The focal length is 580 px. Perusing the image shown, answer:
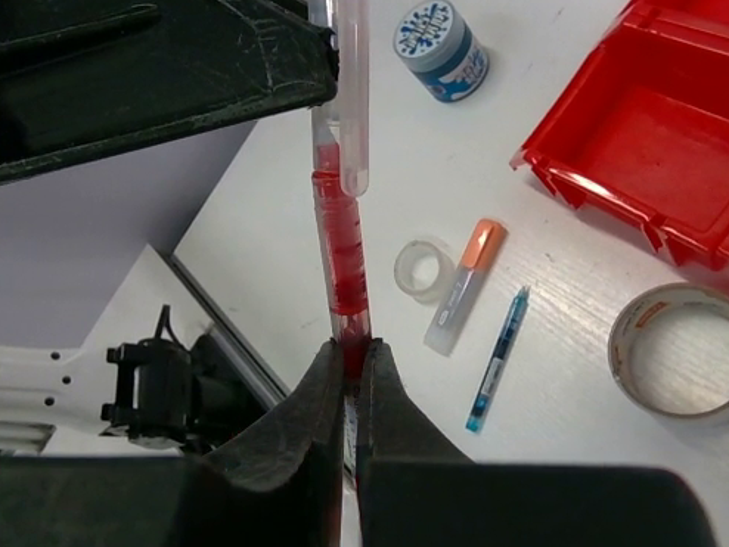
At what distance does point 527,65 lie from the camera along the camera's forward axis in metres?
0.52

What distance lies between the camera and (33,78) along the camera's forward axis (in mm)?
119

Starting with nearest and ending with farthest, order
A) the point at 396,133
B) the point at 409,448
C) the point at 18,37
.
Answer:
1. the point at 409,448
2. the point at 18,37
3. the point at 396,133

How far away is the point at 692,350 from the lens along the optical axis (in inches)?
14.70

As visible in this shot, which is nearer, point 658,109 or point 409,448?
point 409,448

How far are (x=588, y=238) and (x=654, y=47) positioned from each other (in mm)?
140

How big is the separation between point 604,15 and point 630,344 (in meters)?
0.29

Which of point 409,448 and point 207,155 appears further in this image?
point 207,155

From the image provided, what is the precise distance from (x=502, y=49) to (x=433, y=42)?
0.276ft

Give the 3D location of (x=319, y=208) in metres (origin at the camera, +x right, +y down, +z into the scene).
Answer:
(-0.010, -0.014, 0.128)

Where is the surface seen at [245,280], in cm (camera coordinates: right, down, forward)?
(-13.3, 0.9, 65.4)

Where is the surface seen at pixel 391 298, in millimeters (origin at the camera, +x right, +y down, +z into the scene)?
(25, 23, 529)

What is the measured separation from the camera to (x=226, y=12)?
4.34 inches

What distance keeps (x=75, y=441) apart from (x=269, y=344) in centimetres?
34.0

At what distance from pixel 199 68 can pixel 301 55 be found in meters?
0.02

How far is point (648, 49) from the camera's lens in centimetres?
39.9

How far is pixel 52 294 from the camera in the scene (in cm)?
73.9

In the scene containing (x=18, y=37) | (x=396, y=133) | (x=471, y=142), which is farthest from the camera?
(x=396, y=133)

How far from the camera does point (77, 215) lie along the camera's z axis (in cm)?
70.9

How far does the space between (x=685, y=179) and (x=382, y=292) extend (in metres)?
0.26

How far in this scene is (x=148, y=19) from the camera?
0.368 ft

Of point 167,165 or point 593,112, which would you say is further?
point 167,165

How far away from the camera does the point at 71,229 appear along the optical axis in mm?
712
